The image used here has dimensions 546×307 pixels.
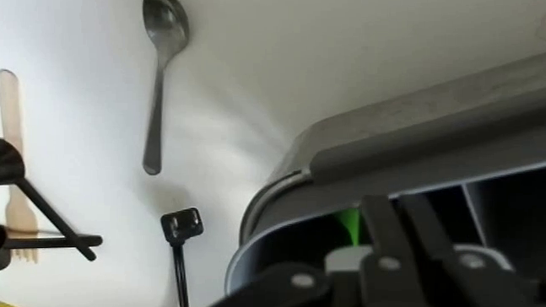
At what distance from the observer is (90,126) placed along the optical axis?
0.43m

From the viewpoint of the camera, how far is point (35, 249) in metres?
0.49

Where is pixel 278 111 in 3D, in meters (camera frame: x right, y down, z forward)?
(0.003, -0.026, 0.379)

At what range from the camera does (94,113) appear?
1.376ft

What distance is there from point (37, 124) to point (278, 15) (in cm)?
19.6

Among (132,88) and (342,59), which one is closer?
(342,59)

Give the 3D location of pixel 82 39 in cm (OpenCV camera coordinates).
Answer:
(-12.1, -7.3, 39.7)

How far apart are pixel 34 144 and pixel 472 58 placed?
0.30 meters

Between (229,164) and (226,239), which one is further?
(226,239)

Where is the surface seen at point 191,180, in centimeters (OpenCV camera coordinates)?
(-5.5, 1.8, 41.9)

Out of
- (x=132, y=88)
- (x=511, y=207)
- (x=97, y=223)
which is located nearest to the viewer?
(x=511, y=207)

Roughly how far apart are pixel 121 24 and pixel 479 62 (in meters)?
0.21

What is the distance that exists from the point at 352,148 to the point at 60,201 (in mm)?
296

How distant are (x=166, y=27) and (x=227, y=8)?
0.04m

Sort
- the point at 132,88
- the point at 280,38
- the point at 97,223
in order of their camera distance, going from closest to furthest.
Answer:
the point at 280,38, the point at 132,88, the point at 97,223

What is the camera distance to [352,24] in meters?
0.34

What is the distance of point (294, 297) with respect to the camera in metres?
0.11

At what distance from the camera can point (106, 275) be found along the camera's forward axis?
18.91 inches

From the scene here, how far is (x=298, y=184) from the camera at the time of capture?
0.25m

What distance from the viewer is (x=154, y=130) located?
0.41m

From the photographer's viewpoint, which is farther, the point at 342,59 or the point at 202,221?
the point at 202,221

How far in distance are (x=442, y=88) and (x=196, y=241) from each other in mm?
230

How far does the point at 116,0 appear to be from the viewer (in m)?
0.38
